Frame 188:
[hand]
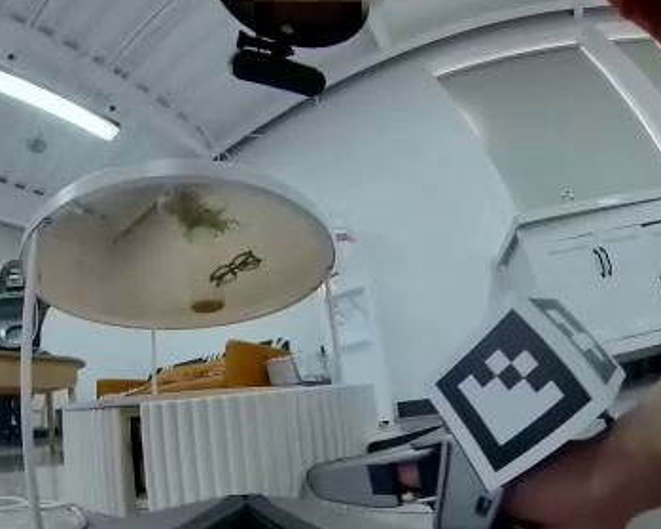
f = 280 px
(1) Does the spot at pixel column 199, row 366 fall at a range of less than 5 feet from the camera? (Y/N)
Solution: N.
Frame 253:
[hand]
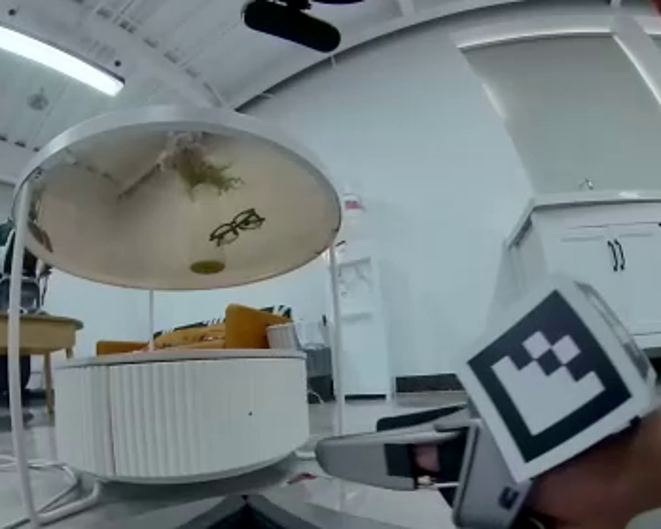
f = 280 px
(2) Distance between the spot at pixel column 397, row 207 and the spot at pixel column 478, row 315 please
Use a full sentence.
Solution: distance from the spot at pixel column 397, row 207 to the spot at pixel column 478, row 315 is roughly 2.7 feet
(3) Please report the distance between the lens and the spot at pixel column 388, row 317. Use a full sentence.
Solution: Seen from the camera, the spot at pixel column 388, row 317 lies at a depth of 6.0 feet.
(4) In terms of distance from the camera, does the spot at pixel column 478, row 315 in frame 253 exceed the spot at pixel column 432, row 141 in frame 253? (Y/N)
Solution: N.
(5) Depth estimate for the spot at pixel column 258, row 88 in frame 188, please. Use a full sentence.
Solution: Relative to the camera, the spot at pixel column 258, row 88 in frame 188 sits at a depth of 8.6 feet.
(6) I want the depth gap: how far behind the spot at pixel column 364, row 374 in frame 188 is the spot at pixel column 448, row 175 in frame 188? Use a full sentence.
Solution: Taking the spot at pixel column 364, row 374 in frame 188 as the reference, the spot at pixel column 448, row 175 in frame 188 is farther away by 2.0 feet.
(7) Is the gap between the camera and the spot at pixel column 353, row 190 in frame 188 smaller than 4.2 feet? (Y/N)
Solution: N.
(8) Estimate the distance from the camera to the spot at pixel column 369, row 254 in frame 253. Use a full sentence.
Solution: From where the picture was taken, the spot at pixel column 369, row 254 in frame 253 is about 5.4 feet away.
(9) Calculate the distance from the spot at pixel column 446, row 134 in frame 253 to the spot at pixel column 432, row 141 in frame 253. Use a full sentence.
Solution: The distance of the spot at pixel column 446, row 134 in frame 253 from the spot at pixel column 432, row 141 in frame 253 is about 0.3 feet.
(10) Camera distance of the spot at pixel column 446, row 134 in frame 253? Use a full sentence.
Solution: The range from the camera to the spot at pixel column 446, row 134 in frame 253 is 6.5 feet.
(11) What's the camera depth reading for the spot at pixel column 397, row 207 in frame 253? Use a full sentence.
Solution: From the lens, the spot at pixel column 397, row 207 in frame 253 is about 6.6 feet away.
